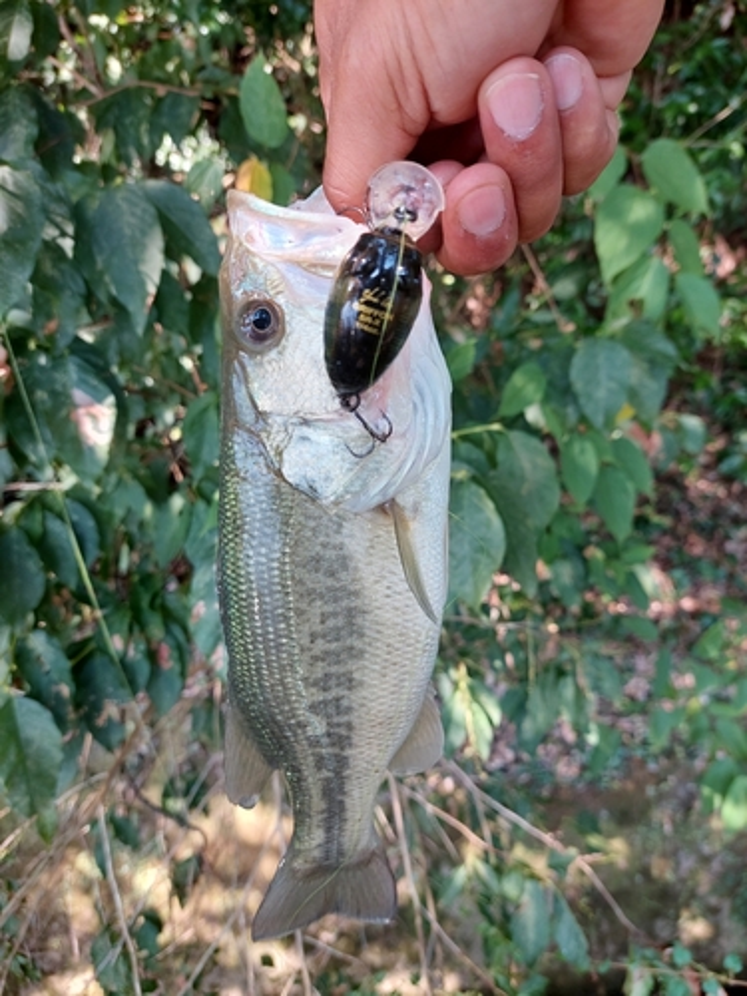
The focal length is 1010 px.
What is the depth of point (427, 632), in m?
0.277
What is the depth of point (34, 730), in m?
0.298
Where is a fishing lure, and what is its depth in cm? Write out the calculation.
Pixel: (379, 281)
Opposite edges: (345, 407), (413, 164)
Size in pixels = sqrt((413 - 345)^2 + (407 - 164)^2) = 252 px
Real size ≈ 5.5 cm
Depth = focal length * real size / size in pixels = 1010 * 5.5 / 252 = 22.0 cm
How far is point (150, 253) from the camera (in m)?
0.297
